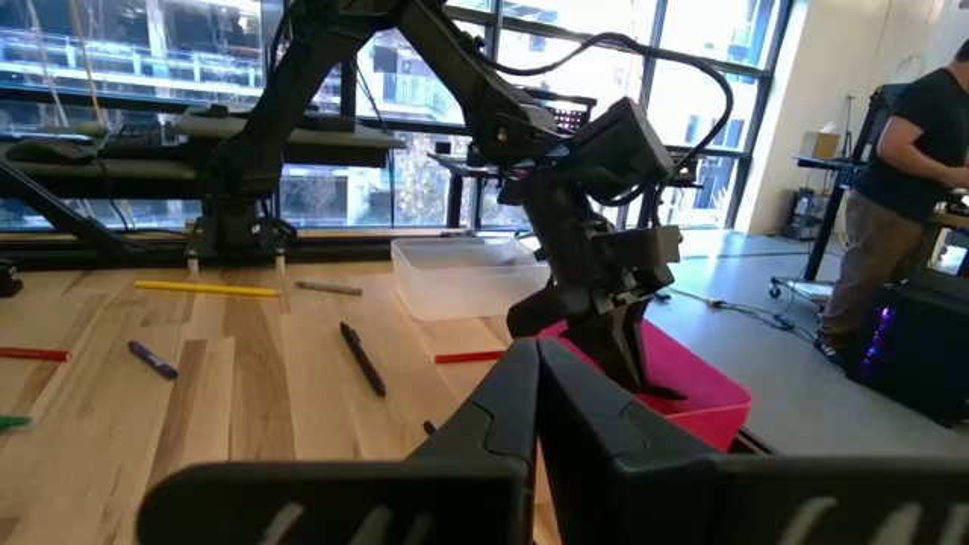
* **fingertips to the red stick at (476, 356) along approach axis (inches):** 13.6
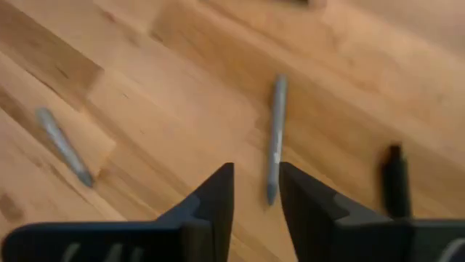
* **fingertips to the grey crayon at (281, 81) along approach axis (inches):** 2.9
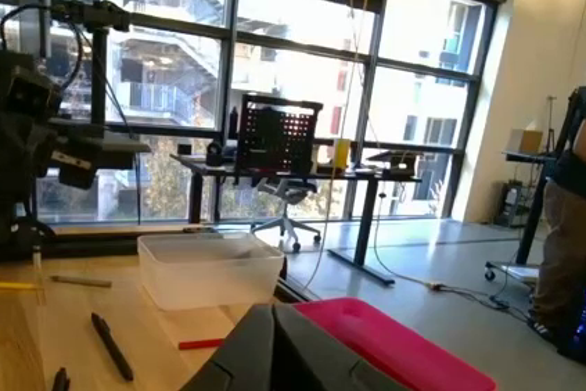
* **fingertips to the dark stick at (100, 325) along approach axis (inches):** 13.6
